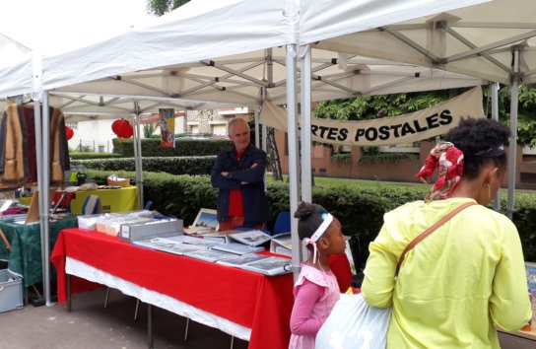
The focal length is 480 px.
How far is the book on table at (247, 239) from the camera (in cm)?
349.2
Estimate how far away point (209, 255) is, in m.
3.062
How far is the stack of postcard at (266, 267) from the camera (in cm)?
270.6
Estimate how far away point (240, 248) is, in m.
3.258
